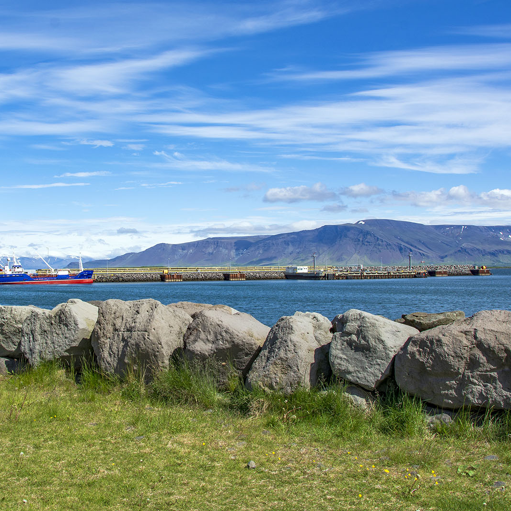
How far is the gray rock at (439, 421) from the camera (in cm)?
696.1
